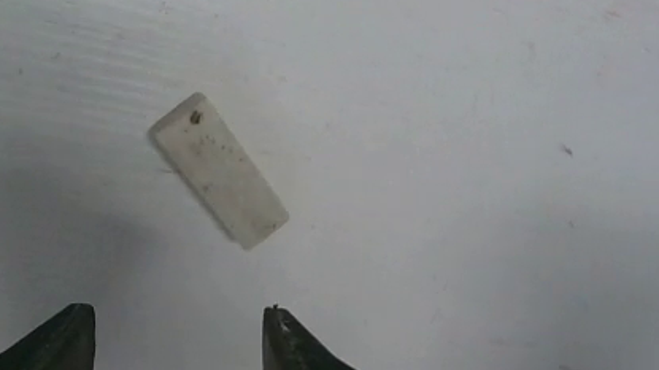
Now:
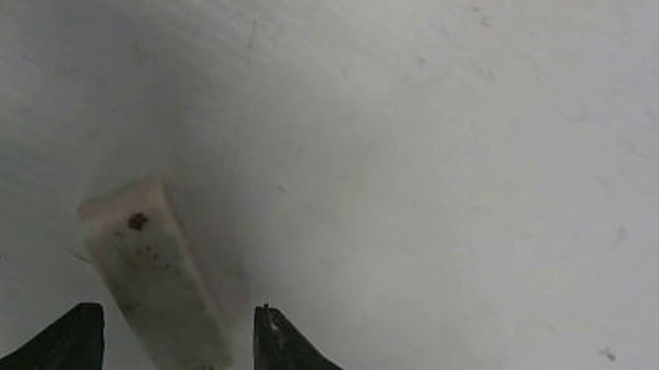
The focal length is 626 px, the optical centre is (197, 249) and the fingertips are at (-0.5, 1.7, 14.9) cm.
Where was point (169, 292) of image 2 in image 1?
[229, 169]
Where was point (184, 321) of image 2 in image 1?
[246, 190]
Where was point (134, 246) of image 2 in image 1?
[197, 138]
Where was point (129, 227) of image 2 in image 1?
[191, 123]
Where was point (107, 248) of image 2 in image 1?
[178, 144]
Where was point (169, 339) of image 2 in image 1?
[238, 208]
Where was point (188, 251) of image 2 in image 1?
[234, 134]
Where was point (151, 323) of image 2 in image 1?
[222, 197]
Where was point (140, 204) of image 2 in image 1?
[193, 106]
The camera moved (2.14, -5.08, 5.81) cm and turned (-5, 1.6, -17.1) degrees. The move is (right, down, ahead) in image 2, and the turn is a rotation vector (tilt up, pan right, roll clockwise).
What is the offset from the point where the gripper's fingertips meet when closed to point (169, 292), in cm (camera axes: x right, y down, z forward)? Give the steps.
In image 1: (229, 169)
Lens distortion: small
With the camera's turn undone = (229, 169) rotated by (5, -1.6, 17.1) degrees = (243, 124)
Disparity in y = 124 - 292 = -168 px
Pixels from centre = 124 - 249 = -125 px
Depth = (focal length * move down - pixels from centre * move ahead) / disparity = (626 * (-5.08) - (-125) * 5.81) / (-168) = (-3180.08 - (-726.25)) / (-168) = -2453.83 / (-168) = 14.6 cm
Right of the camera = (x - centre x) * depth / focal length = (169 - 197) * 14.6 / 626 = -0.7 cm
Down from the camera = (y - centre y) * depth / focal length = (292 - 249) * 14.6 / 626 = 1.0 cm
From the fingertips = (right, down, depth) - fingertips = (-0.7, 1.0, 14.6) - (-0.5, 1.7, 14.9) = (-0.2, -0.7, -0.3) cm
Is that point where the fingertips would close? yes
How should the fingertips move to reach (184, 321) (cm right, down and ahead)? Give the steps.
In image 1: (246, 190)
Lens distortion: small
With the camera's turn undone = (246, 190) rotated by (5, -1.6, 17.1) degrees = (253, 150)
Disparity in y = 150 - 321 = -171 px
Pixels from centre = 150 - 249 = -99 px
Depth = (focal length * move down - pixels from centre * move ahead) / disparity = (626 * (-5.08) - (-99) * 5.81) / (-171) = (-3180.08 - (-575.19)) / (-171) = -2604.89 / (-171) = 15.2 cm
Right of the camera = (x - centre x) * depth / focal length = (184 - 197) * 15.2 / 626 = -0.3 cm
Down from the camera = (y - centre y) * depth / focal length = (321 - 249) * 15.2 / 626 = 1.7 cm
From the fingertips = (right, down, depth) - fingertips = (-0.3, 1.7, 15.2) - (-0.5, 1.7, 14.9) = (0.2, 0.0, 0.3) cm
Is that point where the fingertips would close? yes
